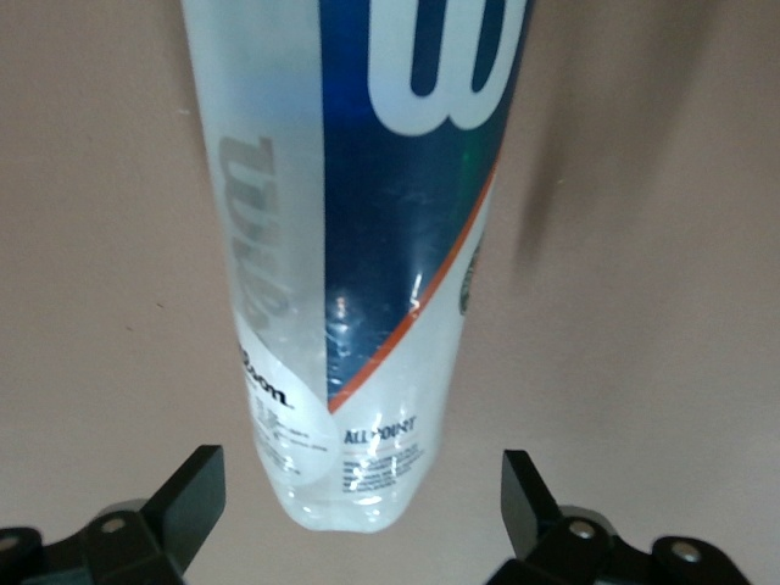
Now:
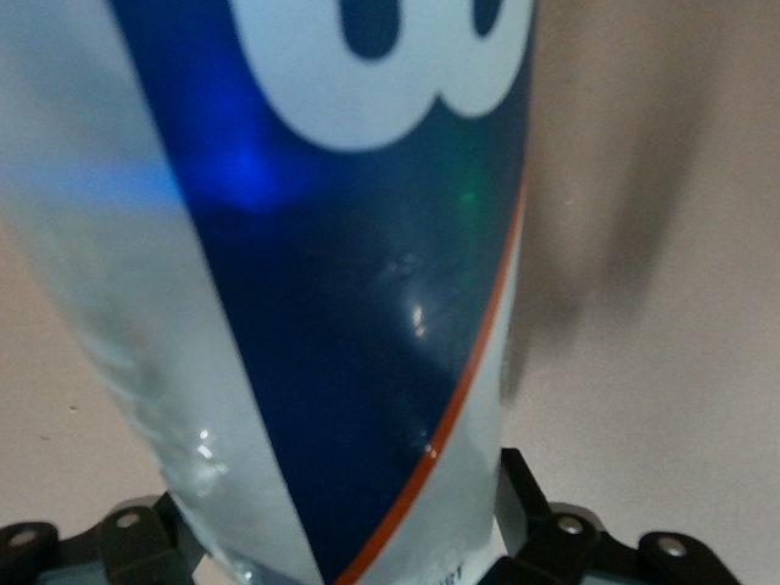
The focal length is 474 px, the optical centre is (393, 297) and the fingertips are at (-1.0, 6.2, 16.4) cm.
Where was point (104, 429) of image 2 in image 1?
[179, 325]
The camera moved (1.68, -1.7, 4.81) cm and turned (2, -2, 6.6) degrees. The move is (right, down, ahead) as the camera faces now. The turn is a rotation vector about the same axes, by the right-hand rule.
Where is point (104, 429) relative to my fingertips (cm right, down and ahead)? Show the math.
Same point in image 1: (179, 325)
Lens distortion: small
Corrected for the turn = (179, 325) rotated by (-2, 2, -6.6) degrees = (203, 364)
Shift in x = 203 - 104 = 99 px
Pixels from centre = 203 - 393 = -190 px
Depth = (focal length * move right - pixels from centre * move ahead) / shift = (474 * 1.68 - (-190) * 4.81) / 99 = (796.32 - (-913.9)) / 99 = 1710.22 / 99 = 17.3 cm
Right of the camera ≈ -10.7 cm
Down from the camera ≈ 4.9 cm
Offset = (right, down, depth) - fingertips = (-10.7, 4.9, 17.3) - (-1.0, 6.2, 16.4) = (-9.7, -1.3, 0.9) cm
Between the fingers? no
